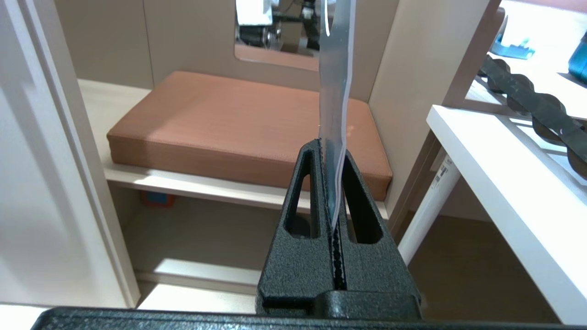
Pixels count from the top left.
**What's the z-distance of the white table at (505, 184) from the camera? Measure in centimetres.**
I'd say 35.6 centimetres.

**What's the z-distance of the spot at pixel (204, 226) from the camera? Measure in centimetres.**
I'd say 104.1 centimetres.

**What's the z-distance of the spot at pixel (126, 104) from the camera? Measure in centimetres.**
I'd say 94.8 centimetres.

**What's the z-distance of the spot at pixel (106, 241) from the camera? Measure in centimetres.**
I'd say 66.9 centimetres.

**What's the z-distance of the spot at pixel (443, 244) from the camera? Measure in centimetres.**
I'd say 123.3 centimetres.

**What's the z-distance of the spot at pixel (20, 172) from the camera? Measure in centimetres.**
I'd say 55.3 centimetres.

